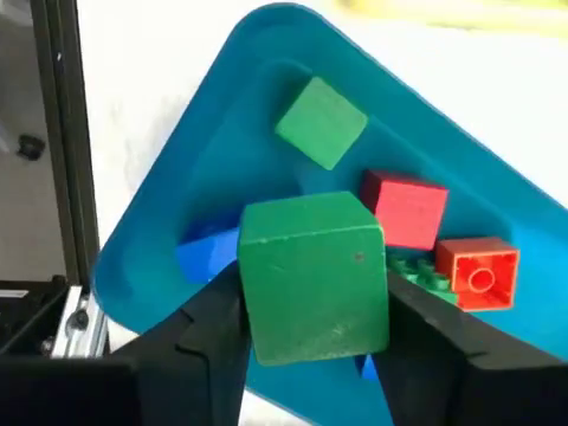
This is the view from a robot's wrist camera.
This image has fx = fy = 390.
> With only the camera's flash as light, would the small green block near (323, 123) receive more flash light than the green cube near (312, 243)?
no
> Scanning this image right to left, as in Arabic, would you reach the small orange-red plastic cube near (476, 260) after or before the centre?
before
> If the arm picks up the small orange-red plastic cube near (476, 260) and sets it down on the small green block near (323, 123), is its sideways motion in the image rightward?
no
